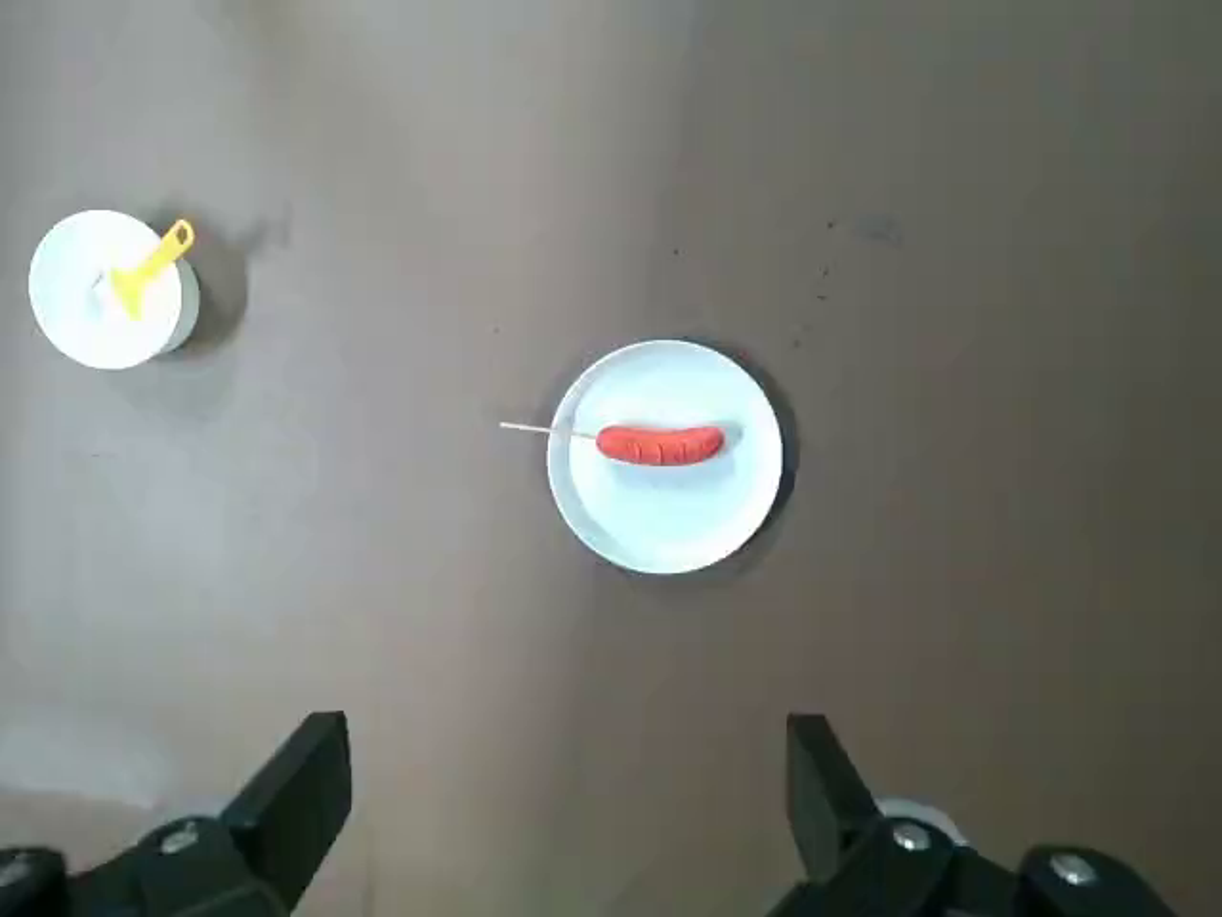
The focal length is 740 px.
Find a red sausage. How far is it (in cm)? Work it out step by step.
Pixel: (661, 446)
Edges: (596, 446), (722, 446)
Apparent size = 722 - 596 = 126 px
True size ≈ 9.7 cm
Distance = focal length × true size / apparent size = 740 × 9.7 / 126 = 57.0 cm
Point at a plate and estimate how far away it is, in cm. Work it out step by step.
Pixel: (665, 501)
Edges: (552, 494), (778, 419)
Apparent size = √((778 - 552)² + (494 - 419)²) = 238 px
True size ≈ 18.8 cm
Distance = focal length × true size / apparent size = 740 × 18.8 / 238 = 58.5 cm
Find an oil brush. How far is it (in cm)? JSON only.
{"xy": [153, 270], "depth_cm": 55.7}
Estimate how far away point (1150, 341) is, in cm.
57.3
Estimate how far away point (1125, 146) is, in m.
0.558
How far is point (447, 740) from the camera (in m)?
0.631
